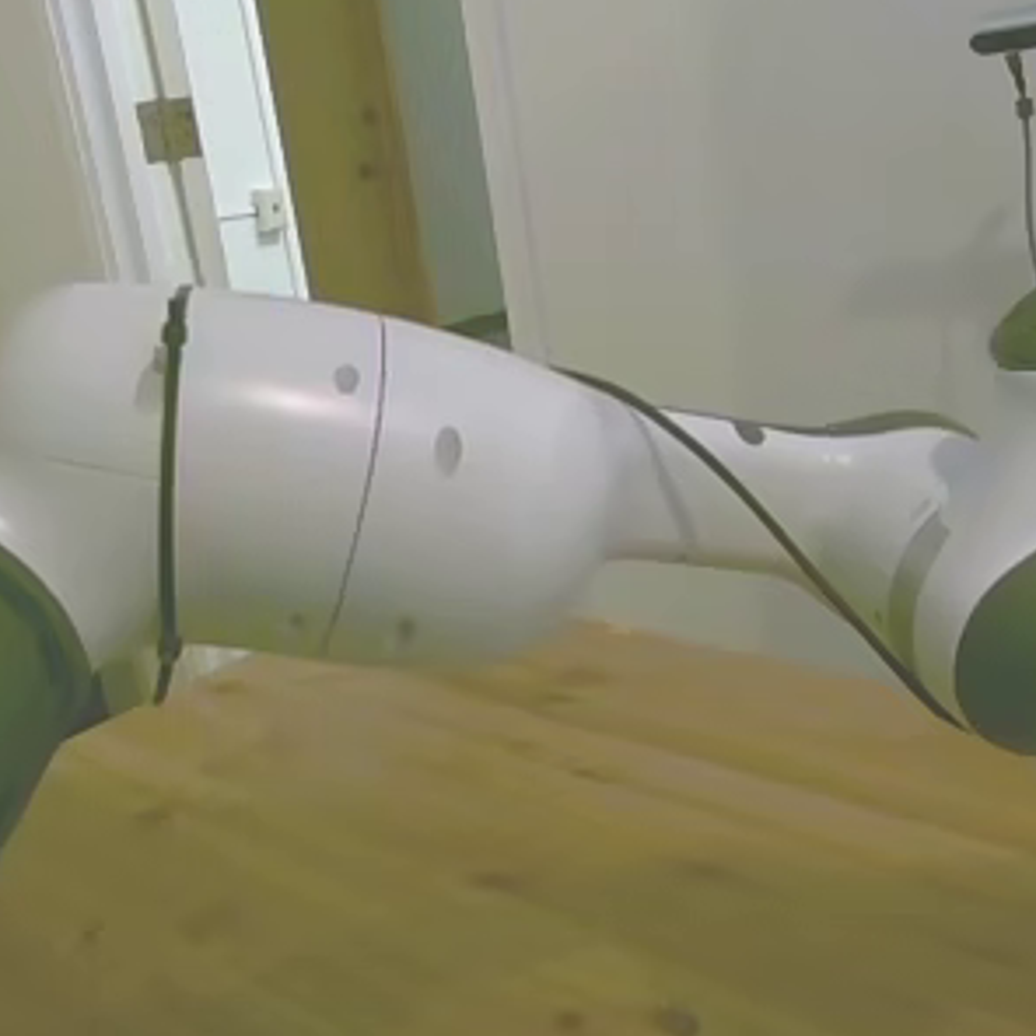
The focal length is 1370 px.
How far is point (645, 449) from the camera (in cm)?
52.3
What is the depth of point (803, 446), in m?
0.569
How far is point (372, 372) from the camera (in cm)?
41.4
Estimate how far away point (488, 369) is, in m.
0.417
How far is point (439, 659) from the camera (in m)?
0.420
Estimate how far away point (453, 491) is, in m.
0.392
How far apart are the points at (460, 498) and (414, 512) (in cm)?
1.4
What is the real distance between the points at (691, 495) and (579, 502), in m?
0.127
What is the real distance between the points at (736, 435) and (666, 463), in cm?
3.7
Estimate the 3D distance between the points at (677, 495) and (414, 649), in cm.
16.0
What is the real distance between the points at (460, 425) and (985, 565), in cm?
19.5
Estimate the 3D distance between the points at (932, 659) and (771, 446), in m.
0.116
